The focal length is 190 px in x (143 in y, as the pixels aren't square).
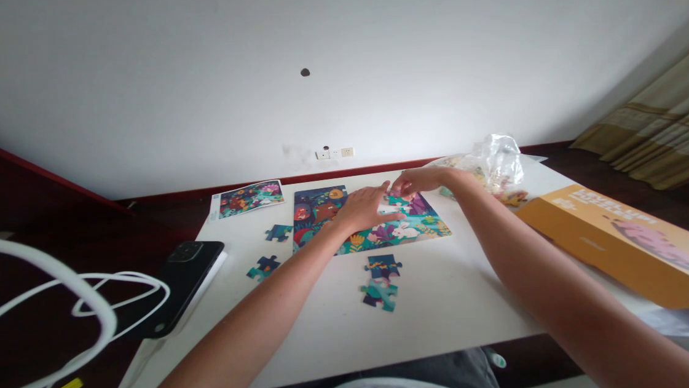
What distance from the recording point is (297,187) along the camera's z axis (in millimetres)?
527

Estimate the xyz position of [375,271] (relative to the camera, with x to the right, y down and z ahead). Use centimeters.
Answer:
(5.4, 17.4, 33.2)

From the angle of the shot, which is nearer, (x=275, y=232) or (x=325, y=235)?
(x=325, y=235)

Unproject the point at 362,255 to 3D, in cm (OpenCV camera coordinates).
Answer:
(3.5, 14.7, 35.7)

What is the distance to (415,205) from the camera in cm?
43.3

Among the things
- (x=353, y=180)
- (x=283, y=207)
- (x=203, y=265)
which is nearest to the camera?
(x=203, y=265)

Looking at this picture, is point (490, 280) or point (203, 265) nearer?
point (490, 280)

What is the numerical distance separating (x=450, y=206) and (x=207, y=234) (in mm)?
549

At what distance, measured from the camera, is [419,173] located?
13.68 inches

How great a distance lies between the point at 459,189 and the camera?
29.5 cm

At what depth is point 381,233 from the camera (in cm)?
38.8

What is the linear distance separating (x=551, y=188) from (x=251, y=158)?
2188mm

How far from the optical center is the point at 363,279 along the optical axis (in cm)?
32.5

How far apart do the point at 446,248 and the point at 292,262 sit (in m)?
0.27

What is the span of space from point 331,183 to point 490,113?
1.41m

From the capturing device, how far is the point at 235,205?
1.628 ft

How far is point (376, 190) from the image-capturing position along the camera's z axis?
1.387 feet

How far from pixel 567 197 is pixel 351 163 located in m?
1.17

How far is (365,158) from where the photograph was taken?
1397 mm

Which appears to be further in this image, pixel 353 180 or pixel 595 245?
pixel 353 180

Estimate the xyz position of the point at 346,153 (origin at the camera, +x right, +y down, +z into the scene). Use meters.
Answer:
(0.020, -0.384, 1.338)

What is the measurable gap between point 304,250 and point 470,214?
0.916ft

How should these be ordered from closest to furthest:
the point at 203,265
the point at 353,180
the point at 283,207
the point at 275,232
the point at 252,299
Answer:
1. the point at 252,299
2. the point at 203,265
3. the point at 275,232
4. the point at 283,207
5. the point at 353,180
